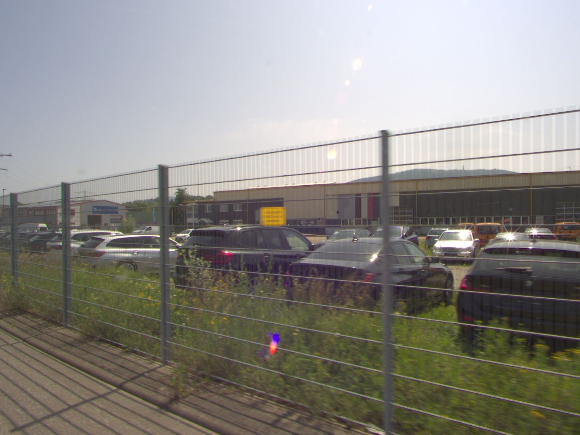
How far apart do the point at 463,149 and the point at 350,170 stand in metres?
0.75

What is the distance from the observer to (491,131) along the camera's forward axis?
6.97 ft

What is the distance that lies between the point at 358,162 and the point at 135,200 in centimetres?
285

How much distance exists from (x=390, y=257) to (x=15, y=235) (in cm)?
742

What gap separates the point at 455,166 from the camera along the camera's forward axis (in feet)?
7.37

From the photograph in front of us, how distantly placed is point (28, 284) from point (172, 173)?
4715mm

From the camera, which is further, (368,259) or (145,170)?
(145,170)

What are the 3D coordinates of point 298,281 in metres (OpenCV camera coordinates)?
(0.13, 0.94, 5.39)

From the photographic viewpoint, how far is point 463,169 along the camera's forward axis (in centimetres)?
218

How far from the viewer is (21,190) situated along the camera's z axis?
6648 mm

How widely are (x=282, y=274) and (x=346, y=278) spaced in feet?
3.12

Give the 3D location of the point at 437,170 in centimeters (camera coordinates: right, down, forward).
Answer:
(95, -29, 227)

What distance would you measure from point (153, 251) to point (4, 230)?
184 inches

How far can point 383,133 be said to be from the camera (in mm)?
2382

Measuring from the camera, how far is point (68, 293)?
5.35 meters

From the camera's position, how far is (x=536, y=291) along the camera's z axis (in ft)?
12.9

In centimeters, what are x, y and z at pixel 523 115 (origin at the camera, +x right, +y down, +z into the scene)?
(131, -55, 196)

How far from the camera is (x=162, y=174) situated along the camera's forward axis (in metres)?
3.88

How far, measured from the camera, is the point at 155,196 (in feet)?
12.7

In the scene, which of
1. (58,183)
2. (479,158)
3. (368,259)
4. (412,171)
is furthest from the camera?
(58,183)

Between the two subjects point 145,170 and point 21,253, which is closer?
point 145,170

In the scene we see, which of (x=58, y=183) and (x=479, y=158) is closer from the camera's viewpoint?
(x=479, y=158)

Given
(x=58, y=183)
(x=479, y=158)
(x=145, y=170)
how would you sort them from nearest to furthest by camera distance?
1. (x=479, y=158)
2. (x=145, y=170)
3. (x=58, y=183)
